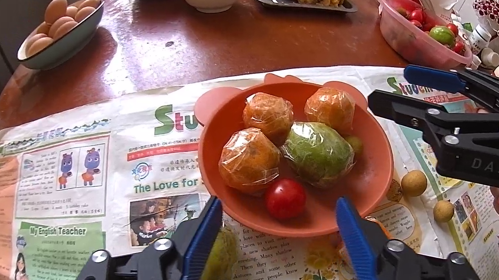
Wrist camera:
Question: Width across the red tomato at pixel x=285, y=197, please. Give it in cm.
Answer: 2.8

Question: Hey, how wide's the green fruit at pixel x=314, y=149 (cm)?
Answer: 5.1

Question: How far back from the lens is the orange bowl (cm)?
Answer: 17.5

